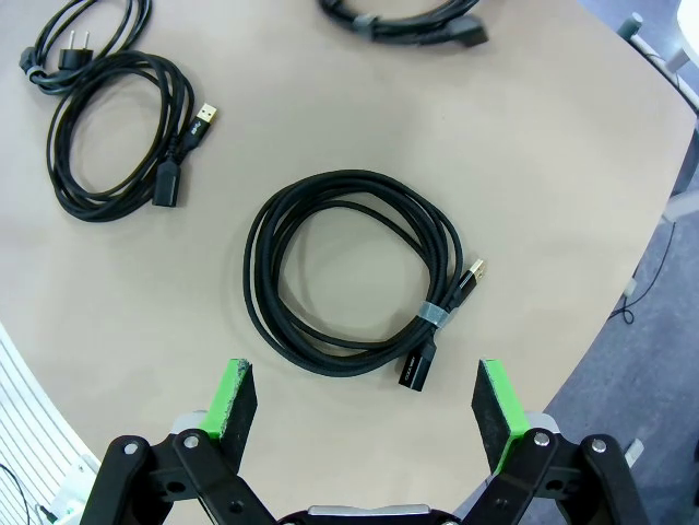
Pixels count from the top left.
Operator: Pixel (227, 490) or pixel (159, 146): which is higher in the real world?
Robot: The one that's higher is pixel (227, 490).
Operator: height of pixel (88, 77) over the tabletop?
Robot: Relative to the tabletop, the height of pixel (88, 77) is 1.9 cm.
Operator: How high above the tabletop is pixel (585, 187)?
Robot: Relative to the tabletop, the height of pixel (585, 187) is 0.0 cm.
